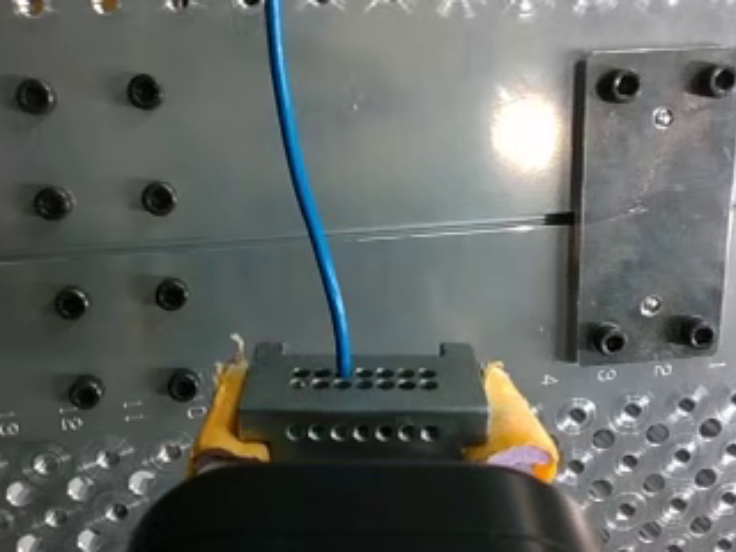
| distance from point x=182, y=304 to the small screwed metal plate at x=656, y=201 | 6 inches |
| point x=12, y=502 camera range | 9 inches |
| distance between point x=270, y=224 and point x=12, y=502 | 5 inches |
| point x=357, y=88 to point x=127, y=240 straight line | 3 inches |
